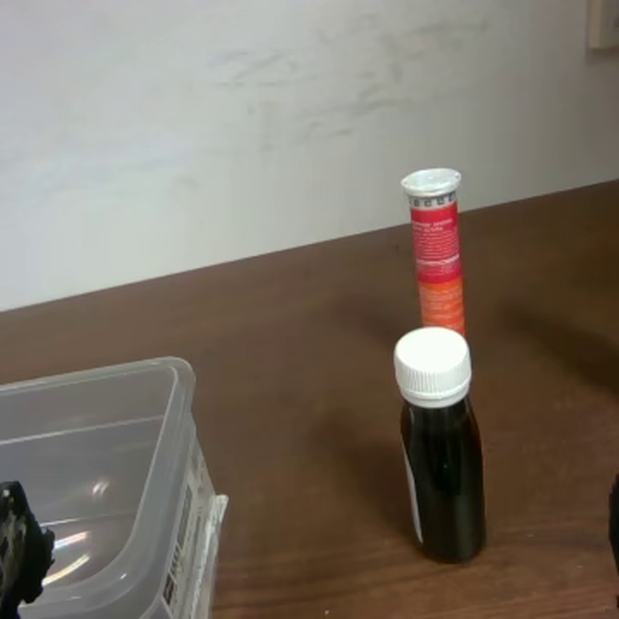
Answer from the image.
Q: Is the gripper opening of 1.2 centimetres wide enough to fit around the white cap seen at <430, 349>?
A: No.
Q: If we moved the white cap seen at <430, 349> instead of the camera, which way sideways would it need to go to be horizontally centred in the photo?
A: left
